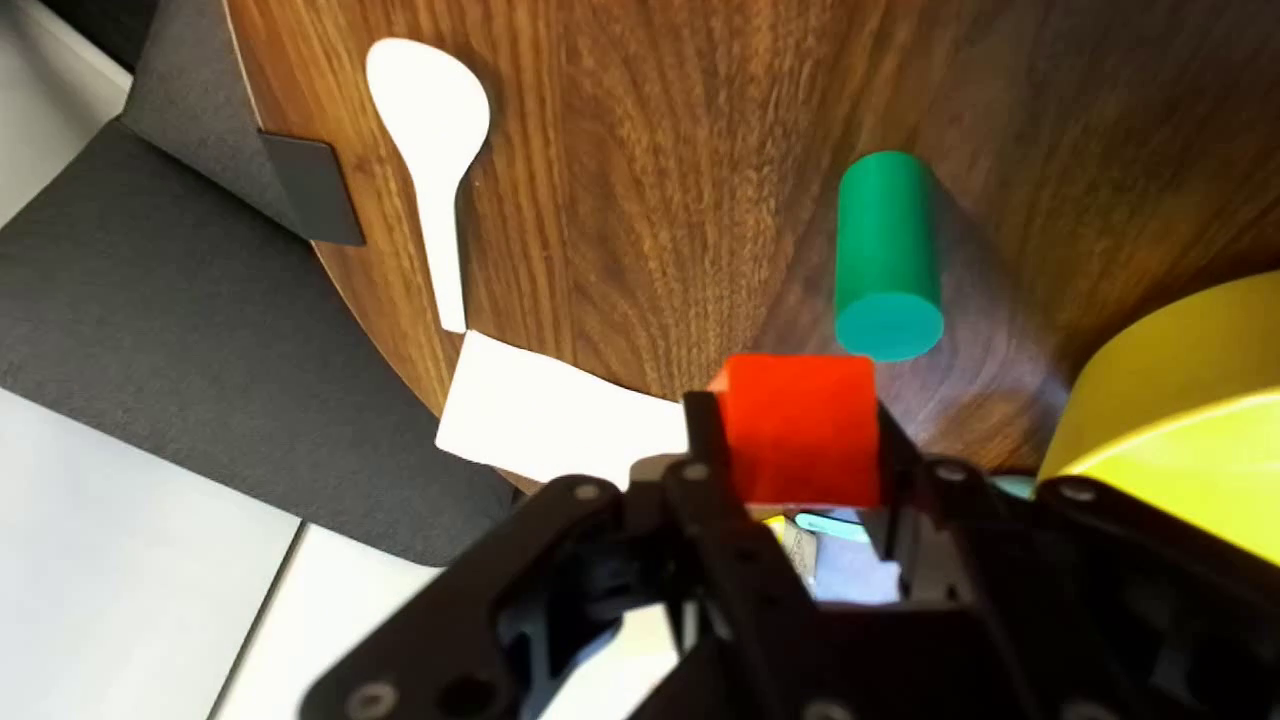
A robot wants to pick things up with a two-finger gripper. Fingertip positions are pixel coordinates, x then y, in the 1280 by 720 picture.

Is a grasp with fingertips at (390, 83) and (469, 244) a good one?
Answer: No

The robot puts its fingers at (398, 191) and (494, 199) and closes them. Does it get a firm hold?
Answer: Yes

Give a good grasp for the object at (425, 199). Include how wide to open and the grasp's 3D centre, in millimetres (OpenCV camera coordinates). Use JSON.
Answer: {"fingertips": [[396, 190], [494, 205]], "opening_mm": 37, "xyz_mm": [-73, -60, 268]}

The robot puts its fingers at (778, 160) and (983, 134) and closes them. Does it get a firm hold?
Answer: No

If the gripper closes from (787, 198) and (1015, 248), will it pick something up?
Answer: Yes

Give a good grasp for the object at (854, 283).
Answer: [[797, 256], [977, 240]]

